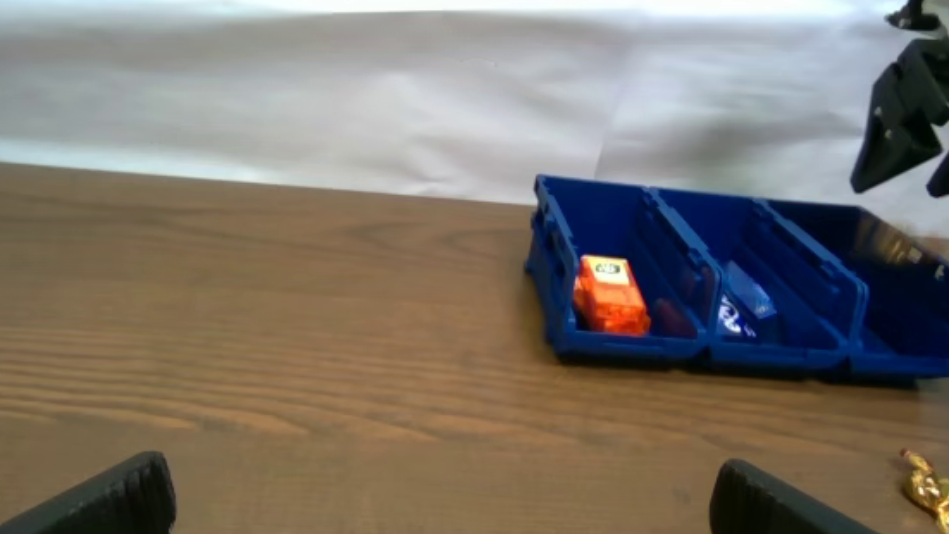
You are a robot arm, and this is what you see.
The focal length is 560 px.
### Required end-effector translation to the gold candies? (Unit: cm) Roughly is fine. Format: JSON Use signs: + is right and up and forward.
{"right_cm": 28, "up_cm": -17, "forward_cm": 17}

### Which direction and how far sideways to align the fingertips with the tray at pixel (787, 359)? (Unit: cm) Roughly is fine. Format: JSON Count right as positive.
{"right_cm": 23}

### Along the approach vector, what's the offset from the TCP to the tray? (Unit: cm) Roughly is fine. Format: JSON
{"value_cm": 27}

